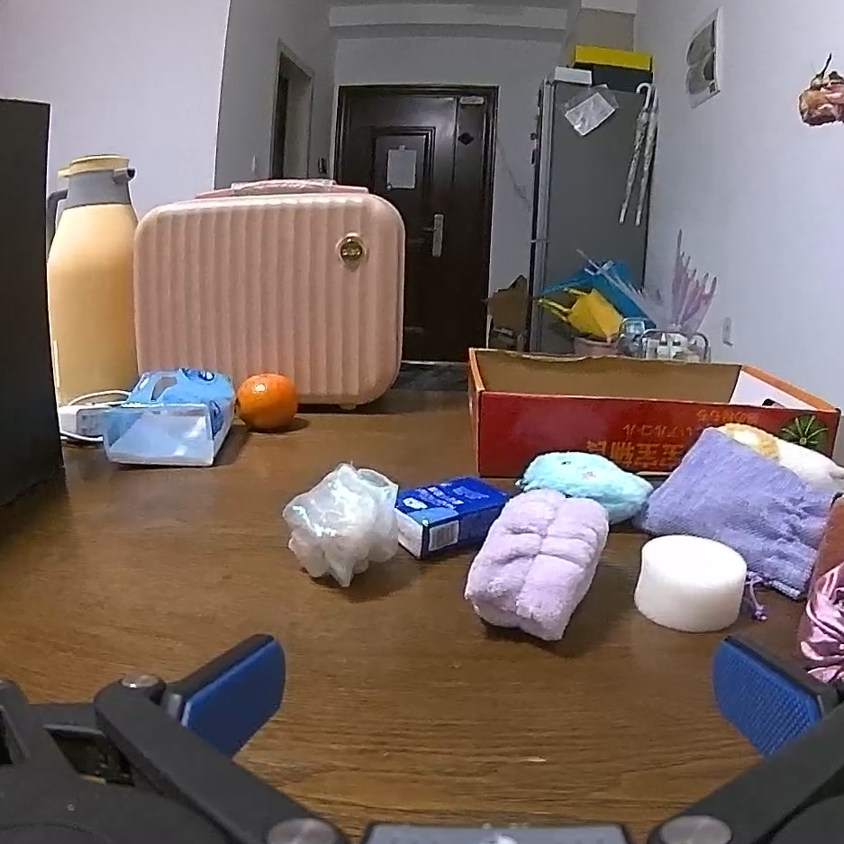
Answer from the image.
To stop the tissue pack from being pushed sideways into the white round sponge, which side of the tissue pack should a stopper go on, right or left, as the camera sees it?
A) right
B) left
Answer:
A
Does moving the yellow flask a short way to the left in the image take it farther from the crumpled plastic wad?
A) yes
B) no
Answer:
A
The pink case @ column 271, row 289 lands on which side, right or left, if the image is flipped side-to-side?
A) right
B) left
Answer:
A
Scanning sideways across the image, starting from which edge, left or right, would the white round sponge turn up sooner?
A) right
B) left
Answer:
A
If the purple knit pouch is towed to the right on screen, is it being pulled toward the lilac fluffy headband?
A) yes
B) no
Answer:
B
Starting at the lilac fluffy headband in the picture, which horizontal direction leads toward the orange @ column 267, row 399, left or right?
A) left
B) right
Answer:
A
